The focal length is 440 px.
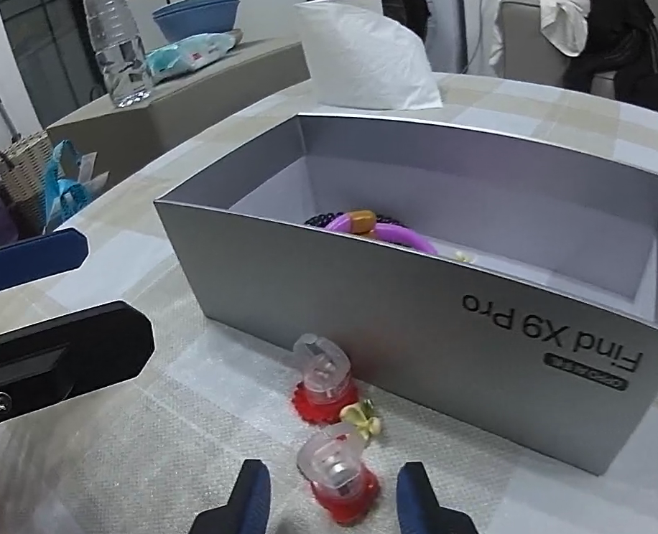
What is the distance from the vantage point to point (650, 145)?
1.041 feet

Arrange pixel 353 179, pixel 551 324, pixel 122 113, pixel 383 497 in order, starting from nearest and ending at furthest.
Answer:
pixel 551 324 < pixel 383 497 < pixel 353 179 < pixel 122 113

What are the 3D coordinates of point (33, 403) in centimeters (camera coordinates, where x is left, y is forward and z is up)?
(6.2, 7.4, -2.5)

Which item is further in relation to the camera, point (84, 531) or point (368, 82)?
point (368, 82)

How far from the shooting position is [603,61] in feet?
3.020

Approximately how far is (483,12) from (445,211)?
134.0cm

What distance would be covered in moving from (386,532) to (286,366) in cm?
7.9

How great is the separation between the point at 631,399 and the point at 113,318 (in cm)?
12.7

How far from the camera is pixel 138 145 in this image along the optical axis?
510mm

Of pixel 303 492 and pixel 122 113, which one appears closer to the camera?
pixel 303 492

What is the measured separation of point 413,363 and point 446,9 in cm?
145.0

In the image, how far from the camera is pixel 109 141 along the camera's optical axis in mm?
541

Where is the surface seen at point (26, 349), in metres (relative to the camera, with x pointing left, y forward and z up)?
(0.066, 0.079, -0.014)

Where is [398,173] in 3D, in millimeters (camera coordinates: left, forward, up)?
(-33, 214, 47)

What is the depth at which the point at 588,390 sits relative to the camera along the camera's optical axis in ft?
0.319

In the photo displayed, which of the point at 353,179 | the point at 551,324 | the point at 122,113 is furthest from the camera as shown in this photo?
the point at 122,113

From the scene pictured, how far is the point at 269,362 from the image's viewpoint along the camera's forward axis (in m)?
0.175

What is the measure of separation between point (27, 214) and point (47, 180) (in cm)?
82.6

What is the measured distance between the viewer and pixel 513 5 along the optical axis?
957 millimetres

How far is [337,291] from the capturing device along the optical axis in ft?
0.445

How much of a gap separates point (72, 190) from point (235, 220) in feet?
1.036

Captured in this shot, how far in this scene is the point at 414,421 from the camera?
0.141m
